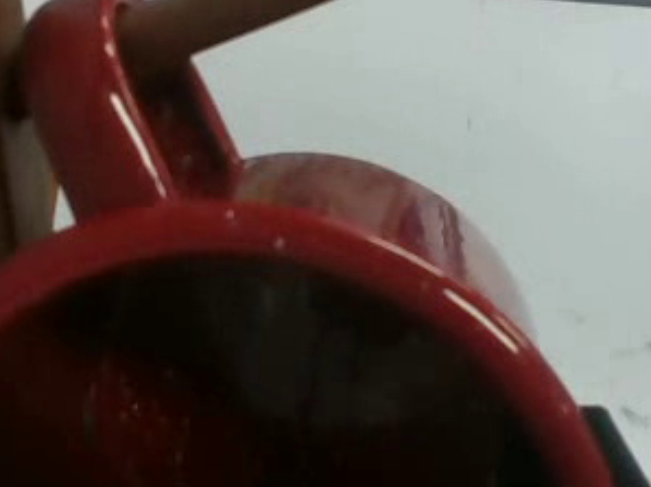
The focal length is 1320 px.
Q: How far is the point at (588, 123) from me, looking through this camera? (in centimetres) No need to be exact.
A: 64
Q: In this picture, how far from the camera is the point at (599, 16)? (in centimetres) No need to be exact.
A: 70
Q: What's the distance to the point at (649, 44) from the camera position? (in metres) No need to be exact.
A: 0.69
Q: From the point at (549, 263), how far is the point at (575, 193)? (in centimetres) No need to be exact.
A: 5
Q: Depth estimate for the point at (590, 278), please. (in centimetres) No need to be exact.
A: 56
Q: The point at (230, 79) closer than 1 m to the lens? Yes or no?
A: Yes.
